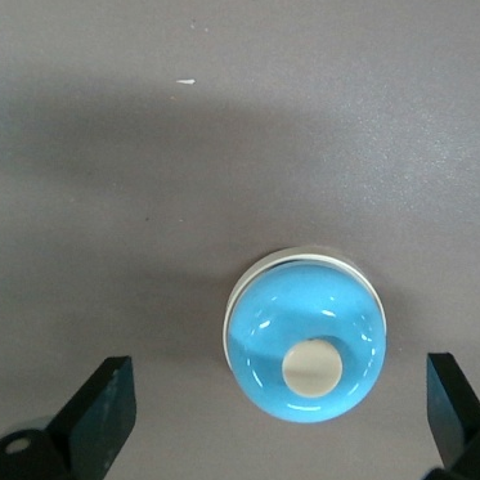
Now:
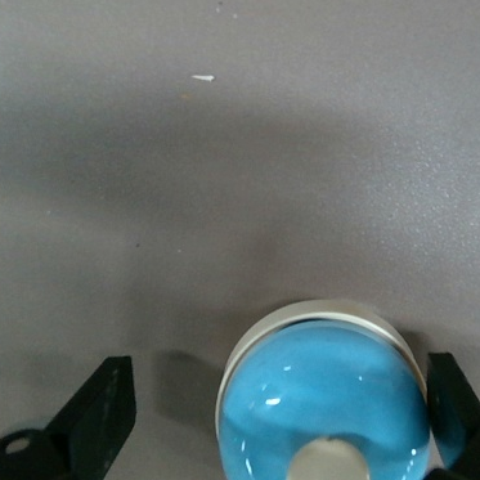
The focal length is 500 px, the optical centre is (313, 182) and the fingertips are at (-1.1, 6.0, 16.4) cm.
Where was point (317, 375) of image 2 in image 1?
[298, 300]
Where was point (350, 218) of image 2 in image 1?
[312, 181]
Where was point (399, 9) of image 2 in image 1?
[336, 14]
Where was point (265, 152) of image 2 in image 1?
[241, 136]
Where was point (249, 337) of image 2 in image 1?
[243, 279]
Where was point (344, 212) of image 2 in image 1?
[307, 178]
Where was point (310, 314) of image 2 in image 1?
[289, 257]
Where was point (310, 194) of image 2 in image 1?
[279, 166]
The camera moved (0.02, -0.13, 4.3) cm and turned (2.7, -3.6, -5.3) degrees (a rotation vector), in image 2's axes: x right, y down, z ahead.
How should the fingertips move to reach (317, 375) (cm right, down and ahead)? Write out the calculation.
Match in image 1: (298, 300)
Lens distortion: small
Without the rotation = (298, 300) rotated by (-2.7, 3.6, 5.3) degrees = (317, 325)
Shift in y = 325 - 375 = -50 px
Pixels from centre = 325 - 182 = 143 px
Depth = (focal length × move down - pixels from centre × move ahead) / shift = (500 × (-0.13) - 143 × 4.3) / (-50) = (-65 - 614.9) / (-50) = -679.9 / (-50) = 13.6 cm
Right of the camera = (x - centre x) × depth / focal length = (317 - 313) × 13.6 / 500 = 0.1 cm
Down from the camera = (y - centre y) × depth / focal length = (375 - 182) × 13.6 / 500 = 5.2 cm
Offset = (right, down, depth) - fingertips = (0.1, 5.2, 13.6) - (-1.1, 6.0, 16.4) = (1.2, -0.8, -2.8) cm
Is that point where the fingertips would close? maybe
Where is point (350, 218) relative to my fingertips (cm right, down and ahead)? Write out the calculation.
Match in image 1: (312, 181)
Lens distortion: small, but the point shifts too little to triangulate reliably
Depth by eye ≈ 15.5 cm
Right of the camera = (x - centre x) × depth / focal length = (350 - 313) × 15.5 / 500 = 1.1 cm
Down from the camera = (y - centre y) × depth / focal length = (218 - 182) × 15.5 / 500 = 1.1 cm
Offset = (right, down, depth) - fingertips = (1.1, 1.1, 15.5) - (-1.1, 6.0, 16.4) = (2.2, -4.9, -0.9) cm
Is that point where the fingertips would close? no
